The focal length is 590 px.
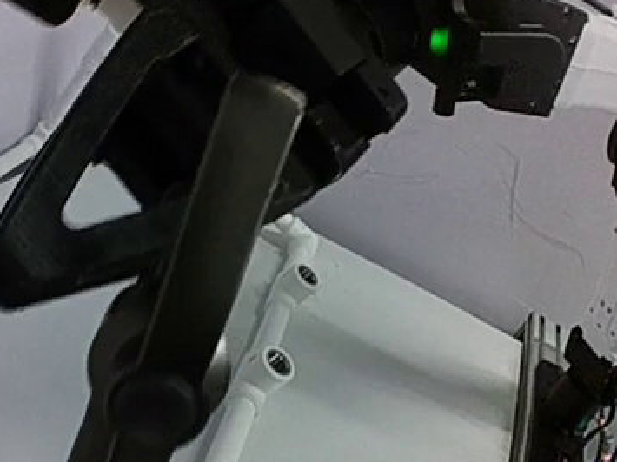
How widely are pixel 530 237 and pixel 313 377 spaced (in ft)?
1.219

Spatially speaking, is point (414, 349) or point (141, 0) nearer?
point (141, 0)

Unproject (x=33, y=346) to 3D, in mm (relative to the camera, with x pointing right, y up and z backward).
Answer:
(-257, -107, -506)

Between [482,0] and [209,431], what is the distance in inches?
16.26

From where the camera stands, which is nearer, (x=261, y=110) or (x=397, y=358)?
(x=261, y=110)

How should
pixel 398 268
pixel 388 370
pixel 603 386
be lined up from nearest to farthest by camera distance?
1. pixel 603 386
2. pixel 388 370
3. pixel 398 268

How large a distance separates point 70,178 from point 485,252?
2.431 ft

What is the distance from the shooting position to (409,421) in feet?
1.956

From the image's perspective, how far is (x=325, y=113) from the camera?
6.27 inches

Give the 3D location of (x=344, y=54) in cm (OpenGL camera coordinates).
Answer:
(1.0, 4.8, -15.7)

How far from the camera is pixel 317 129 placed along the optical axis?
0.512 feet

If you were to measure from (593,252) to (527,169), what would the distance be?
0.486ft

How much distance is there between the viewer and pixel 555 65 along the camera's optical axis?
0.251m

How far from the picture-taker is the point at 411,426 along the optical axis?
59.2 centimetres

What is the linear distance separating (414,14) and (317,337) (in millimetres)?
481

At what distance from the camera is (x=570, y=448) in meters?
0.609

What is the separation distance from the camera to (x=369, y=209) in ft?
2.744

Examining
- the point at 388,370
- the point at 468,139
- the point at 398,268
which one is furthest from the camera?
the point at 398,268

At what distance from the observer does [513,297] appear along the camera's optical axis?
0.808 m

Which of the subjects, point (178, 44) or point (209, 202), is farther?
point (178, 44)

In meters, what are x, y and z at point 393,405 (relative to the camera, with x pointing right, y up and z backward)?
(0.093, -0.184, -0.608)

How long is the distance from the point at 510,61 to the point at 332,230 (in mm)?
636

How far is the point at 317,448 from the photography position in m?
0.525
